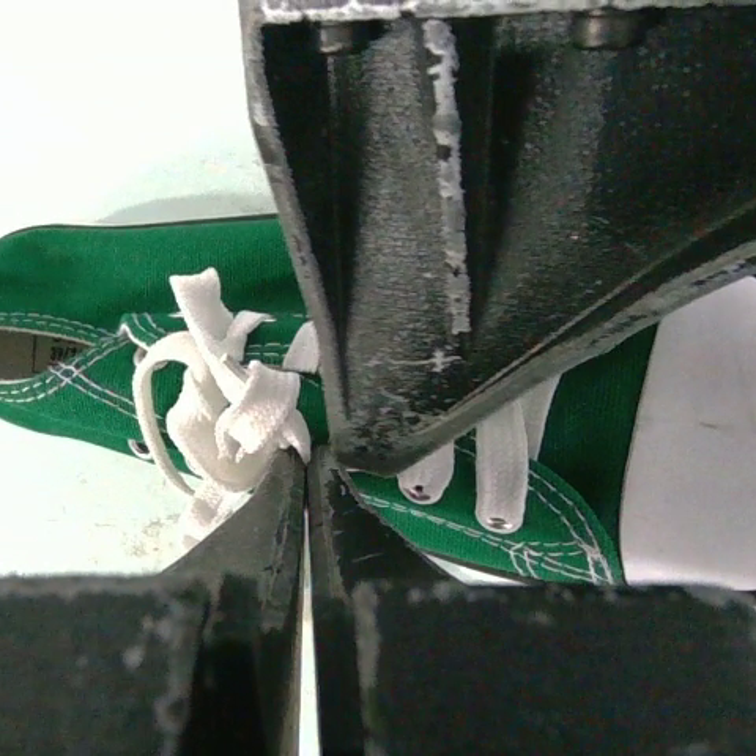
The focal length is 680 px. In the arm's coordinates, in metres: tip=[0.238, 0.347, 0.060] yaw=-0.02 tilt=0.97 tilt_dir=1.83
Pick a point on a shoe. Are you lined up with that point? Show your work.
Shoe: at (731, 457)
Spot straight below the gripper: (377, 445)
Gap right in the picture ≈ 0.084 m
Gap up in the picture ≈ 0.002 m
Picture right, in the arm's axes = (cos(yaw), sin(yaw)) = (cos(-0.02), sin(-0.02)) = (1.000, -0.020)
Picture up, in the arm's axes = (-sin(yaw), cos(yaw)) = (0.020, 1.000)
Move = gap right × picture right + gap up × picture up = 0.084 × (1.000, -0.020) + 0.002 × (0.020, 1.000) = (0.084, 0.000) m
Goal = tip + move = (0.238, 0.347) + (0.084, 0.000) = (0.322, 0.347) m
Distance to move = √(0.084² + 0.000²) = 0.084 m
Lined up (within 0.02 m)? 0.084 ≥ 0.02, so no
